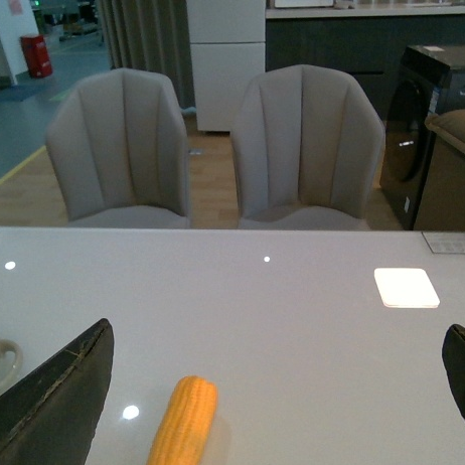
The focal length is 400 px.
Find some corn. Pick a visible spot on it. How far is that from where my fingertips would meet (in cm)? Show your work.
Where the fingertips would meet: pixel (276, 336), depth: about 10.0 cm
Corn: pixel (181, 428), depth: about 38.7 cm
Forward = object depth - fingertip depth = 38.7 - 10.0 = 28.7 cm
Right of the fingertips: about -6.9 cm
Down from the fingertips: about 15.4 cm
Total distance = sqrt(forward^2 + right^2 + down^2) = sqrt(28.7^2 + (-6.9)^2 + 15.4^2) = 33.3 cm
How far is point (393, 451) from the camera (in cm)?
42.2
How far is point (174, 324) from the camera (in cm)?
59.0
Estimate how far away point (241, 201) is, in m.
1.340
